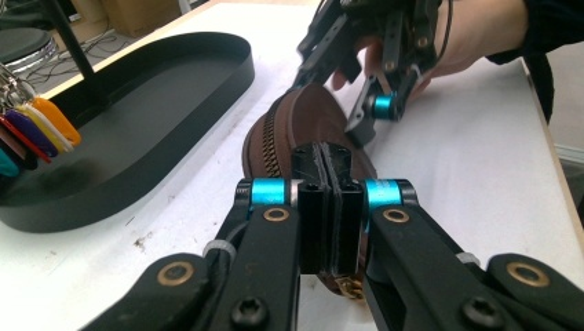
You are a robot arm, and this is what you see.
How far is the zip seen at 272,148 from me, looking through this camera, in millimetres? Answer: It's roughly 144 millimetres from the lens.
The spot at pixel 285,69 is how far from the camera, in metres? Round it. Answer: It's roughly 0.37 metres from the lens.
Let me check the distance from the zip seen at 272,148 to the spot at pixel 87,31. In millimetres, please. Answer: That's roughly 2926 millimetres.
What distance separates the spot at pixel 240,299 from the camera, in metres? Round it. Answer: That's 0.05 metres.
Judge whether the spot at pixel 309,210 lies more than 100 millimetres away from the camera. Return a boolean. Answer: false
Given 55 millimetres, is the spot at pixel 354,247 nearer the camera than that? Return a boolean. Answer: false
